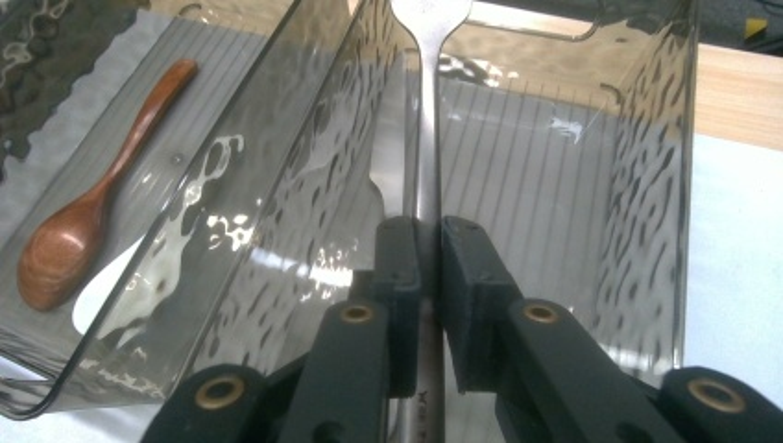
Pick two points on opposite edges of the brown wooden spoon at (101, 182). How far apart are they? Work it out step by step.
Physical size ≈ 17.2 cm
Opposite edges: (28, 305), (172, 64)
Size in pixels = sqrt((172 - 28)^2 + (305 - 64)^2) = 281 px
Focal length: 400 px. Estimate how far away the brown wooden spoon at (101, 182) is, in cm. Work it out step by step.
Depth = focal length * physical size / size in pixels = 400 * 17.2 / 281 = 24.5 cm
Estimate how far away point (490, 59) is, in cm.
26.4
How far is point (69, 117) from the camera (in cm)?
27.1
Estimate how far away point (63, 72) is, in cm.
28.5
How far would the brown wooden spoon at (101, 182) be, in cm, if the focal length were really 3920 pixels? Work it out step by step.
Depth = focal length * physical size / size in pixels = 3920 * 17.2 / 281 = 239.9 cm
